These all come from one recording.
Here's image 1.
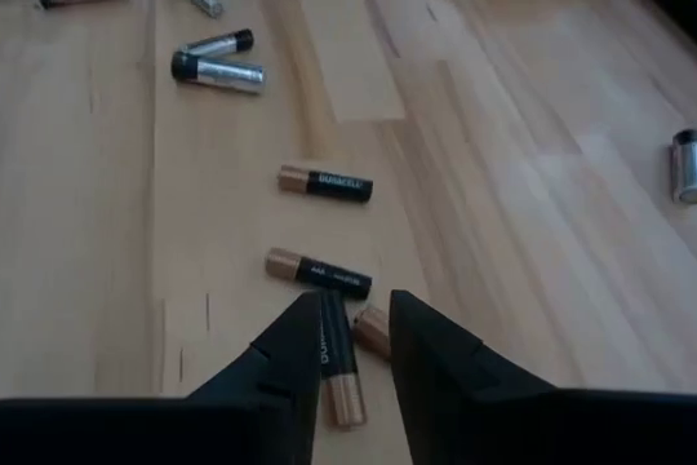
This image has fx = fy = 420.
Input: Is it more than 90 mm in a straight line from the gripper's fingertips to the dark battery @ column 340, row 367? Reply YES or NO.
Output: NO
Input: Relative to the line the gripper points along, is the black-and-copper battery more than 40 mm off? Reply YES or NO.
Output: NO
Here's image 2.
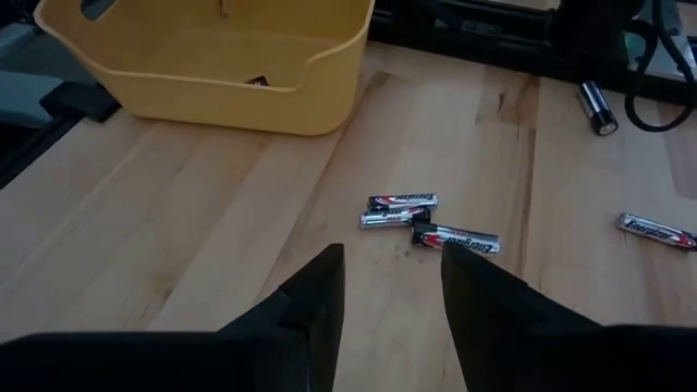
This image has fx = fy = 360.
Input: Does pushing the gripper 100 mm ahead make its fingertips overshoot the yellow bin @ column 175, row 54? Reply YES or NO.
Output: NO
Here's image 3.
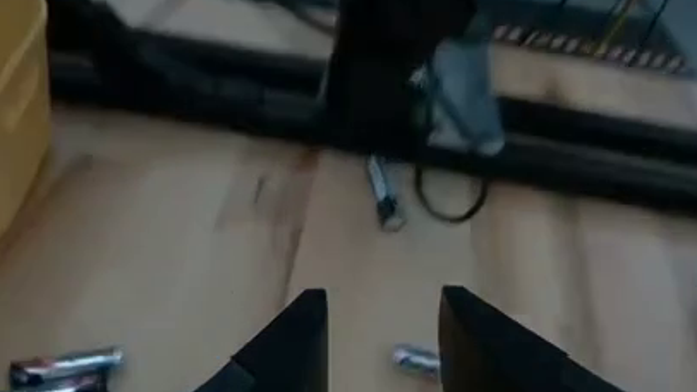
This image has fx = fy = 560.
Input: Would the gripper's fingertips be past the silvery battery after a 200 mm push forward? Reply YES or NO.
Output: YES
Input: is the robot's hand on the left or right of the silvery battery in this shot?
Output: Left
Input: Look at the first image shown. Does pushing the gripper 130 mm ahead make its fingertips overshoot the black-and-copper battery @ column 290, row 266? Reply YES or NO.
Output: YES
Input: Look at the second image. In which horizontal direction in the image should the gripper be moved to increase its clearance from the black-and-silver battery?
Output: Left
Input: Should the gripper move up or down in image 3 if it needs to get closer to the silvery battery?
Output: Down
